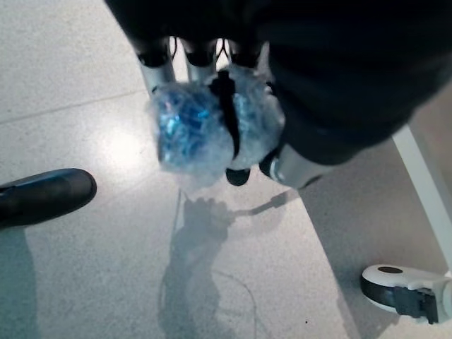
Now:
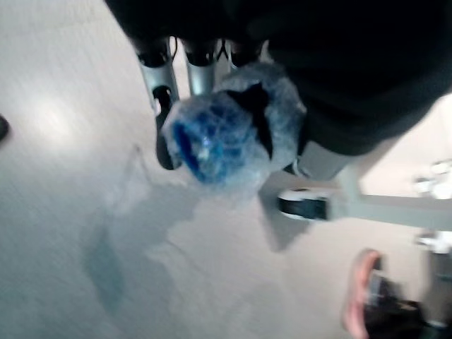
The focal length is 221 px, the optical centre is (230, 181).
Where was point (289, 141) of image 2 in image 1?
moved
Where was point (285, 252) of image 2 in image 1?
out of view
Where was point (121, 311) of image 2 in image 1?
out of view
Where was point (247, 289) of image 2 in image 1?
out of view
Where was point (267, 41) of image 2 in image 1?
on the gripper
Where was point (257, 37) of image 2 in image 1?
on the gripper
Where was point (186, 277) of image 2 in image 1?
out of view
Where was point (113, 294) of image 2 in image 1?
out of view
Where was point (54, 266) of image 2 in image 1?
out of view
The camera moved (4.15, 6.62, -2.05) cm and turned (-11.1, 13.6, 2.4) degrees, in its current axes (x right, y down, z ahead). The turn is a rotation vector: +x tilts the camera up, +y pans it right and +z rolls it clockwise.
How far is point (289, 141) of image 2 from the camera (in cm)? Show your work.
Match in image 1: it moved, so can't triangulate
Depth by eye ≈ 13.8 cm
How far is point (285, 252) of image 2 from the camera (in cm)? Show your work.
Match in image 1: out of view, so can't triangulate
Depth by eye ≈ 59.9 cm
